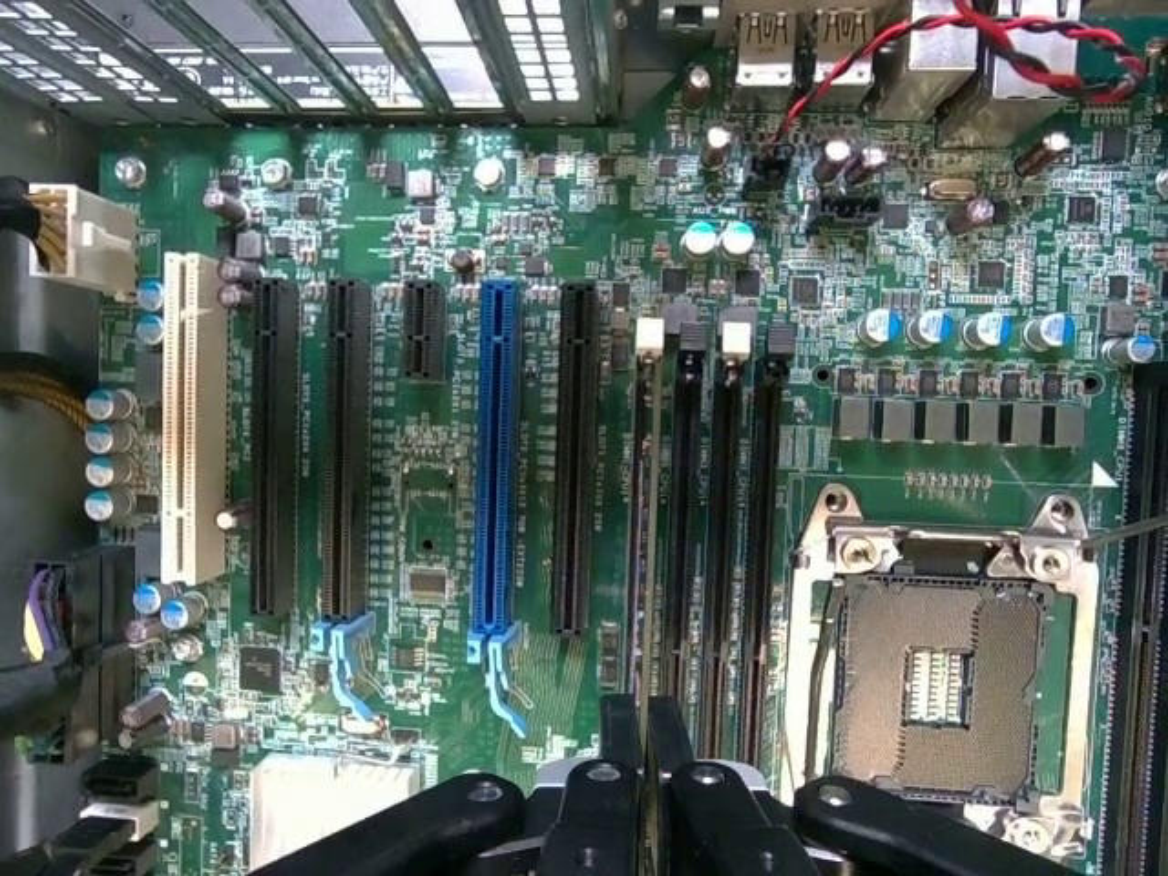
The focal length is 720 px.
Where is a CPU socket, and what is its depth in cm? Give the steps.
Location: (948, 657)
Opposite edges: (787, 640), (1094, 655)
Span in pixels = sqrt((1094 - 787)^2 + (655 - 640)^2) = 307 px
Physical span: about 7.8 cm
Depth = focal length * physical span / span in pixels = 720 * 7.8 / 307 = 18.3 cm
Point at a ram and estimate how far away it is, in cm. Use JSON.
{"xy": [641, 528], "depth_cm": 19.1}
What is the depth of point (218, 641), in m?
0.203
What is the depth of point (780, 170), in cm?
17.1
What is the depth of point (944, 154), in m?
0.182
